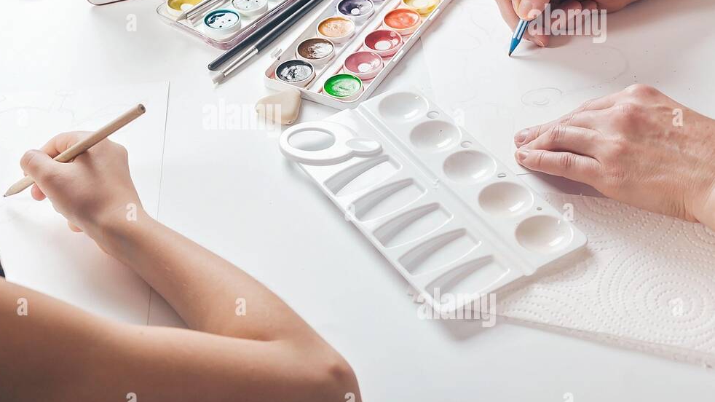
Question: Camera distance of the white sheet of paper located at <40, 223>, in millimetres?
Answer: 795 millimetres

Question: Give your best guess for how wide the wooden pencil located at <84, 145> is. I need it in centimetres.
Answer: 0.6 centimetres

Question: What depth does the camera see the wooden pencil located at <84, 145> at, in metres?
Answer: 0.782 metres

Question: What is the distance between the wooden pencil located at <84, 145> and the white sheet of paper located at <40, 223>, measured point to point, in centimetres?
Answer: 5.5 centimetres

